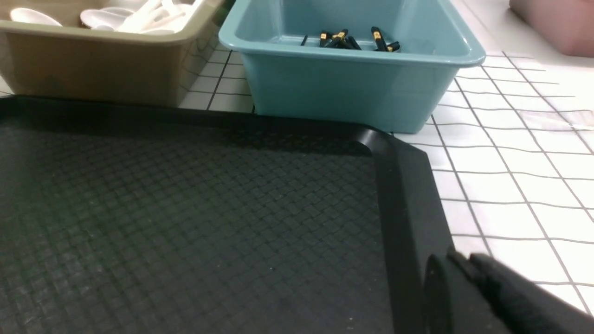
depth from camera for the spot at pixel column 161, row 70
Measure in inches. 14.9 inches.
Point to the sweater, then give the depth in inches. I can't tell, because I don't see any sweater.
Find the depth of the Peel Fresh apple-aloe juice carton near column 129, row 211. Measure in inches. I'd need a view that shows the Peel Fresh apple-aloe juice carton, and this one doesn't.
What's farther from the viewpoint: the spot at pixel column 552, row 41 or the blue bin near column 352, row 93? The spot at pixel column 552, row 41.
